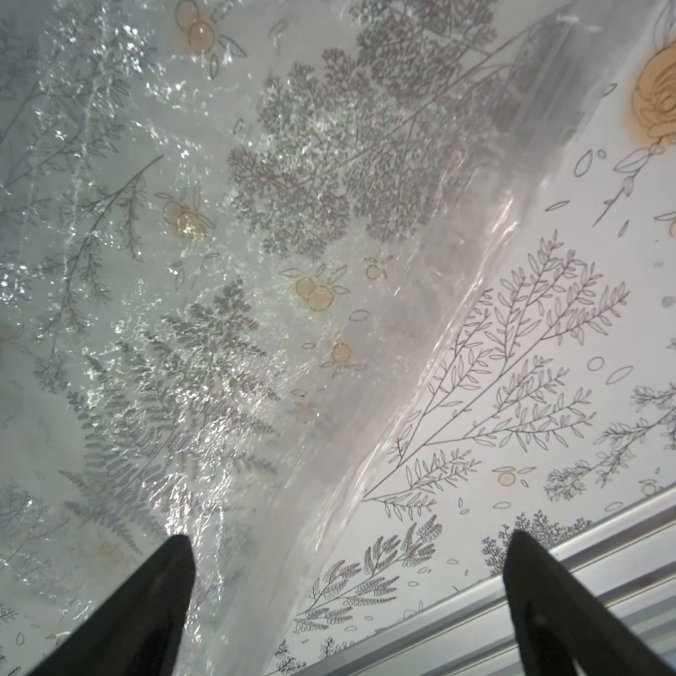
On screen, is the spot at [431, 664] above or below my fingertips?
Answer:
The spot at [431, 664] appears below the fingertips in the picture.
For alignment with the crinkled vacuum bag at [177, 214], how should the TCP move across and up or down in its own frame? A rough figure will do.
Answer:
Move the gripper 7cm to the left and 6cm up.
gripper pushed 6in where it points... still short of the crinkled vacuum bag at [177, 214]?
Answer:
no
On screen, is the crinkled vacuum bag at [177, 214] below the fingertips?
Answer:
No.
